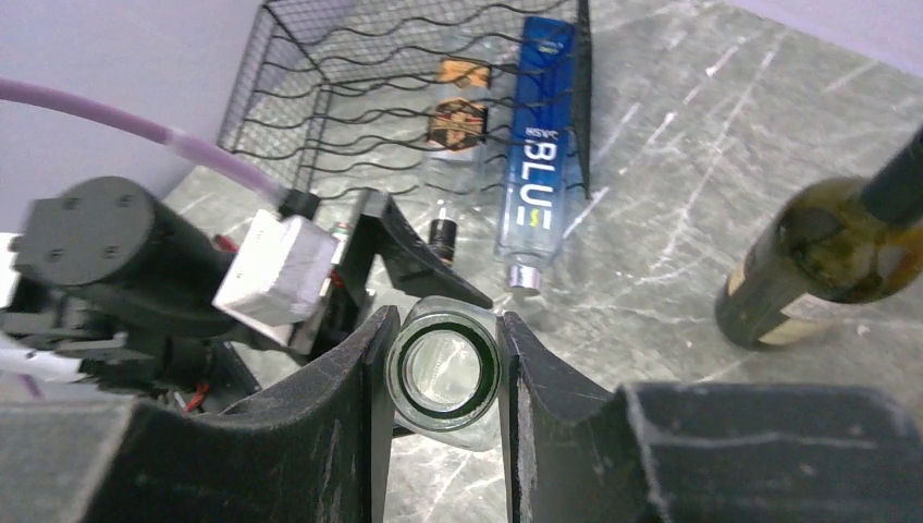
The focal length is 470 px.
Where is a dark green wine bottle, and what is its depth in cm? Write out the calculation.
Pixel: (810, 262)
Endpoints: (801, 190), (861, 303)
Apparent size = √((861 - 801)² + (303 - 190)²) = 128 px
Actual size ≈ 7.0 cm
Distance from the camera = focal length × actual size / apparent size = 470 × 7.0 / 128 = 25.7 cm
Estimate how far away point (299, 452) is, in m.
0.061
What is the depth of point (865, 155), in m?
0.455
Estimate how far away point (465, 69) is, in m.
0.525
